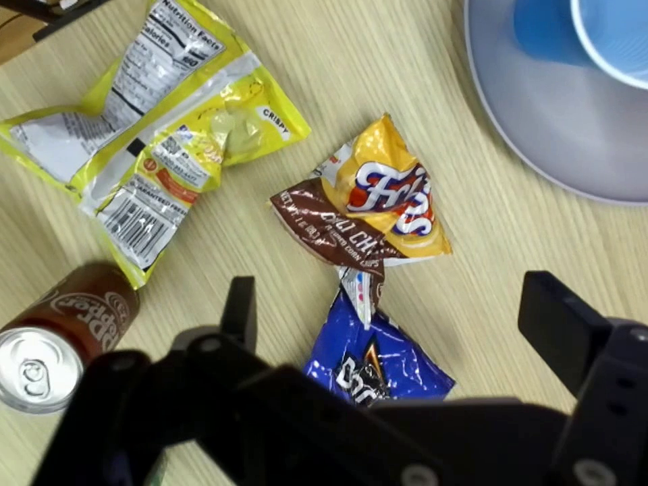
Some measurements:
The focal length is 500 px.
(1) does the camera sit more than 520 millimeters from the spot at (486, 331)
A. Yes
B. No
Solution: B.
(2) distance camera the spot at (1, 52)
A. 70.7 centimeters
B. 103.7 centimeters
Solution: B.
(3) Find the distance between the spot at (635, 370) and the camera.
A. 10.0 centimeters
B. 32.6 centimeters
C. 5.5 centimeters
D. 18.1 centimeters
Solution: A.
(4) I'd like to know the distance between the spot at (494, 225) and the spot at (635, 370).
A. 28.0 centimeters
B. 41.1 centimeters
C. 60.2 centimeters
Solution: A.
